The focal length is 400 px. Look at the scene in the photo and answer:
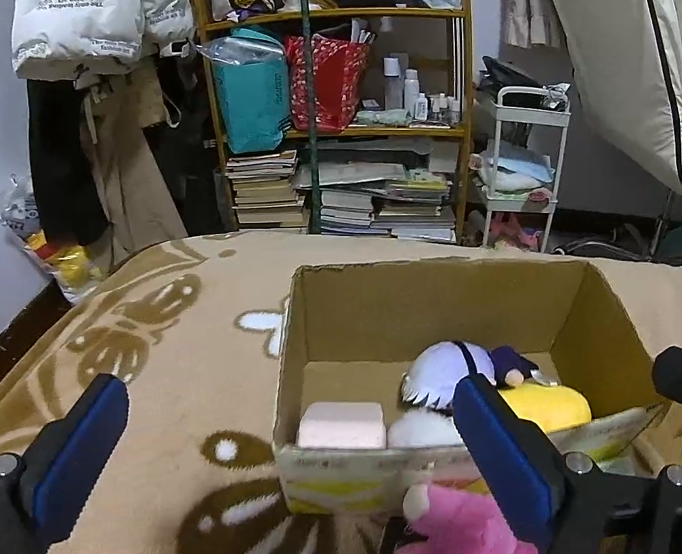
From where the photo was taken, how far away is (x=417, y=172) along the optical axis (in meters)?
1.145

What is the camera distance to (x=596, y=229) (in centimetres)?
138.2

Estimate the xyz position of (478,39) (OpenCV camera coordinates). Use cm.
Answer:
(46.2, -74.8, 108.2)

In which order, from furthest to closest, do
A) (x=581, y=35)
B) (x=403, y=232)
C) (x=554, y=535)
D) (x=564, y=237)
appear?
(x=564, y=237) > (x=403, y=232) > (x=581, y=35) > (x=554, y=535)

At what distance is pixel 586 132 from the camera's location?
1.193 metres

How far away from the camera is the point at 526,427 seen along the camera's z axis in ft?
0.277

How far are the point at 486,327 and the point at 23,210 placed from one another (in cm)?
111.3

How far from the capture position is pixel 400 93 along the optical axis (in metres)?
1.053

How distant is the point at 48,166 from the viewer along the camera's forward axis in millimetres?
787

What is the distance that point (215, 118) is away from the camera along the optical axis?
0.990 m

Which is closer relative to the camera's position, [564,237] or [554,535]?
[554,535]

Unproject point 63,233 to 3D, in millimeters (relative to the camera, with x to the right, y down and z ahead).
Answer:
(-736, -114, 893)

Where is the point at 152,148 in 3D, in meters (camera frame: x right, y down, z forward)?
(-0.521, -0.362, 1.007)

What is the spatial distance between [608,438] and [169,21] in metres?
1.053

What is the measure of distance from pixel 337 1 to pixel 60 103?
756 mm

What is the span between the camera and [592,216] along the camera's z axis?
1372 millimetres

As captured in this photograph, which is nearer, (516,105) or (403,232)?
(516,105)

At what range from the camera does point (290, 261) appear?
51.4 cm

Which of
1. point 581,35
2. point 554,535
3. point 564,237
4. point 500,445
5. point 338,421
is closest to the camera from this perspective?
point 554,535

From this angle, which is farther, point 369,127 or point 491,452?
point 369,127

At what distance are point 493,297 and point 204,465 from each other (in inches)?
10.28

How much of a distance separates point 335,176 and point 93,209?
67.9cm

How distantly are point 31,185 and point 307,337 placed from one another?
1.039 meters
